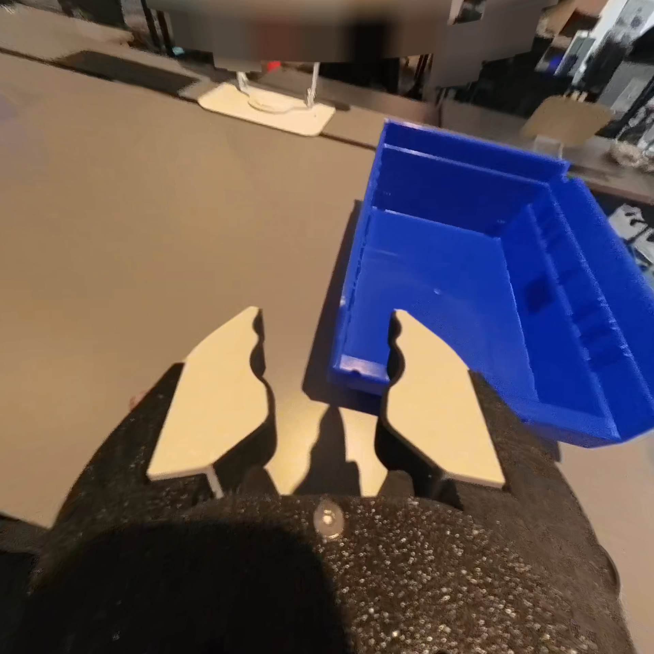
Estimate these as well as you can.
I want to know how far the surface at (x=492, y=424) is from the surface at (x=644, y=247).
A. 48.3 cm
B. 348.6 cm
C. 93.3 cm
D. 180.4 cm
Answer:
B
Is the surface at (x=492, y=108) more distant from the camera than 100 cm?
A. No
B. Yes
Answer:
B
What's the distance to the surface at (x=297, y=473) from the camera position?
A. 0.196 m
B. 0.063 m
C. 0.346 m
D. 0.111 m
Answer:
A
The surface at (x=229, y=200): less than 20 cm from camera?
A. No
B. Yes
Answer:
A
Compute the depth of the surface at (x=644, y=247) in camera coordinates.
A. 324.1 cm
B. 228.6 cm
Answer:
B
